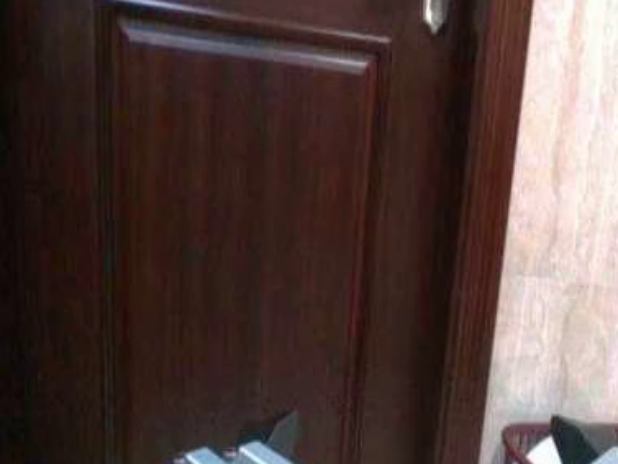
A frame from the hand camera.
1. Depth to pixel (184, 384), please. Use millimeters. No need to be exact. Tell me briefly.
Along the camera's viewing axis, pixel (184, 384) is 999 millimeters out.
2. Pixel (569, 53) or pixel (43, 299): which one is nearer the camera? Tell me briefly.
For pixel (569, 53) versus pixel (43, 299), closer to the camera is pixel (569, 53).
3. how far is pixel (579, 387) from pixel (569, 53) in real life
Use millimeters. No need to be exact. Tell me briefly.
Pixel (579, 387) lies at a distance from pixel (569, 53) of about 445 millimeters.
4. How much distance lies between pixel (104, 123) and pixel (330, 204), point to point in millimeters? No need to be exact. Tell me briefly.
distance from pixel (104, 123) to pixel (330, 204) is roughly 371 millimeters
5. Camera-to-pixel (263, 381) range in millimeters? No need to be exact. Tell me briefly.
The z-distance from the camera to pixel (263, 381) is 1001 millimeters.
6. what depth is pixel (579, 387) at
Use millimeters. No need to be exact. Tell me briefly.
Looking through the camera, pixel (579, 387) is about 896 millimeters away.
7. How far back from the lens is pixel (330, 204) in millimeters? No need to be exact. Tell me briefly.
Pixel (330, 204) has a depth from the camera of 943 millimeters.
